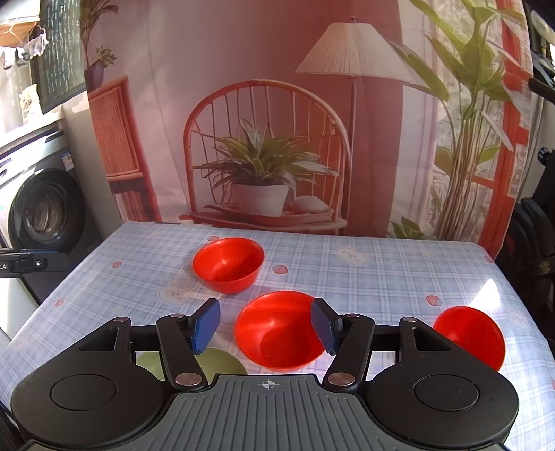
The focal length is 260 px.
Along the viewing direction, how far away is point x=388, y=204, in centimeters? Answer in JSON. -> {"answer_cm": 59.9}
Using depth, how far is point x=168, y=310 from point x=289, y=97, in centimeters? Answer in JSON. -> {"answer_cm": 48.7}
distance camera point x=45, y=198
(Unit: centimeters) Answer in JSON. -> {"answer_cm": 108.4}
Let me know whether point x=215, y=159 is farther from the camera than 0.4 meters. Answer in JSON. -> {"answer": true}
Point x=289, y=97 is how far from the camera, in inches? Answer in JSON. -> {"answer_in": 19.6}
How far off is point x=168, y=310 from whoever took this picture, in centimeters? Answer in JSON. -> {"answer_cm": 40.4}
